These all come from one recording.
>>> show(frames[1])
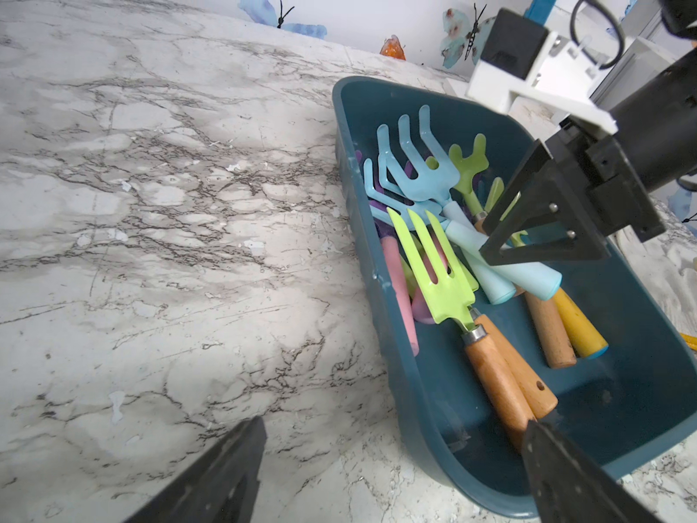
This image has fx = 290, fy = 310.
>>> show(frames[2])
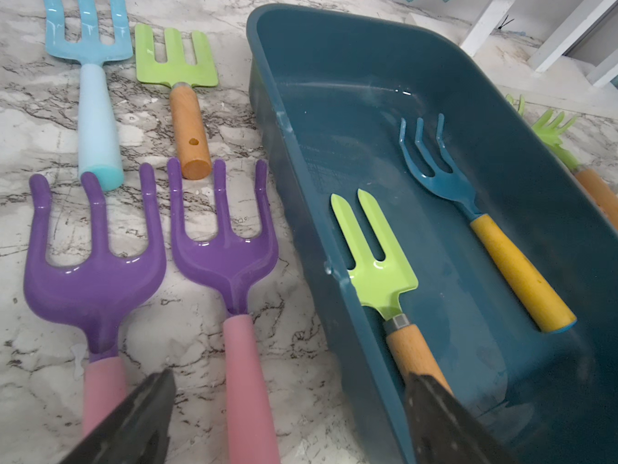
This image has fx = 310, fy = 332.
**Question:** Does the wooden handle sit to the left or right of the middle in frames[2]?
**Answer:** left

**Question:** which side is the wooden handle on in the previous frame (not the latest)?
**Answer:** right

